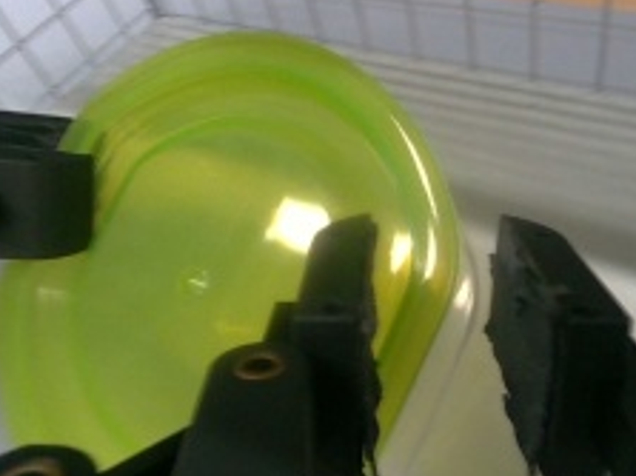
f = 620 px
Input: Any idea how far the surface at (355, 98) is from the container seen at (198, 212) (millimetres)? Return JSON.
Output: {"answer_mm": 47}
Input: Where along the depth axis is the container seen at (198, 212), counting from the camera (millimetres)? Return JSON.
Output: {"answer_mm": 152}
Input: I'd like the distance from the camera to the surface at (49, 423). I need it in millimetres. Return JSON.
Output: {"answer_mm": 139}
